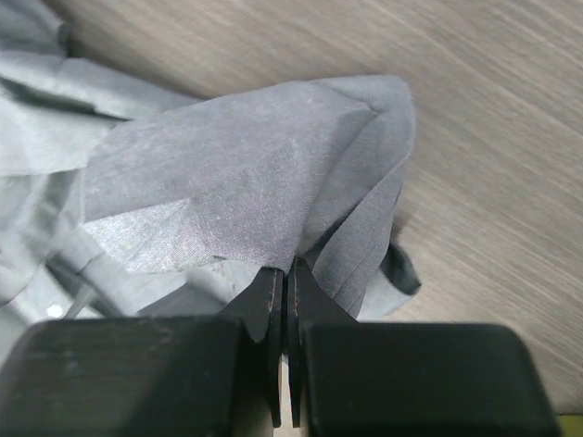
Query: what depth is the grey cloth @ (x=237, y=173) at
In centimeters, please. No need to be exact. Just the number.
Result: 15
Query: Along the camera's depth axis, how much farther is the point at (x=80, y=55) than the point at (x=285, y=94), in centimeters? No need to be exact. Just the number.
Result: 8
Query: Of the two, the point at (x=523, y=16) and the point at (x=353, y=215), which one is farther back?
Result: point at (x=523, y=16)
